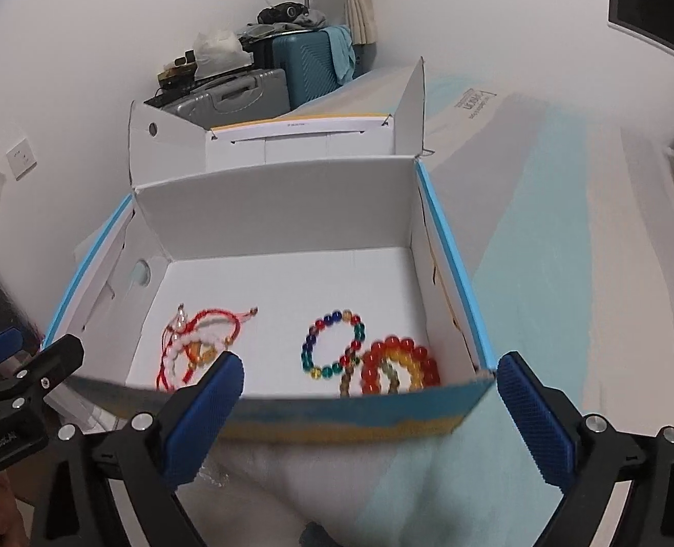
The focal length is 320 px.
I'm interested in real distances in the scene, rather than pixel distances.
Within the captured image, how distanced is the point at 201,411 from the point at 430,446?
0.203m

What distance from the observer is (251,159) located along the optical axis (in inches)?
20.59

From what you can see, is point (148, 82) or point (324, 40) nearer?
point (148, 82)

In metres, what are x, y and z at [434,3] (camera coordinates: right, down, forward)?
(0.346, -1.079, 0.867)

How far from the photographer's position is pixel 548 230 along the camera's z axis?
388 mm

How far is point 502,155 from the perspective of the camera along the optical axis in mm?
584

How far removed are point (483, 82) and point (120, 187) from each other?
136.7cm

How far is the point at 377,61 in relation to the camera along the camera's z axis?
119.1cm

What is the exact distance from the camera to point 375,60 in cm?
119.1

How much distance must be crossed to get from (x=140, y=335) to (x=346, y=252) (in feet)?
0.903

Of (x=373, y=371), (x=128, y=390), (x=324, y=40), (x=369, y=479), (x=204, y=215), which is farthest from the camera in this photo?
(x=324, y=40)

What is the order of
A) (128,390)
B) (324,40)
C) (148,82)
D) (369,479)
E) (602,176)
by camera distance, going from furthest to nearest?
(324,40) > (148,82) > (602,176) > (369,479) > (128,390)

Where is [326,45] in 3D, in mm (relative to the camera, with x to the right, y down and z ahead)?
(-66, -861, 969)

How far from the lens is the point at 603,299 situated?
28.0 cm

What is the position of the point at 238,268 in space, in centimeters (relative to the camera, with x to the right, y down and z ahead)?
(-12.2, -0.5, 37.8)

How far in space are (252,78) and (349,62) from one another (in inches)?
18.79

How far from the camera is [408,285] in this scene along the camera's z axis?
33.4 centimetres

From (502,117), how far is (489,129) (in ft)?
0.398

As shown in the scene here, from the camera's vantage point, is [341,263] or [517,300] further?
[341,263]

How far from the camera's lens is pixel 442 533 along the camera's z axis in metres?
0.165

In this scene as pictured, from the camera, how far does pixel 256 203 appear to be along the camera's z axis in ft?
1.108

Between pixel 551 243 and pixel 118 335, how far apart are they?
0.555 metres
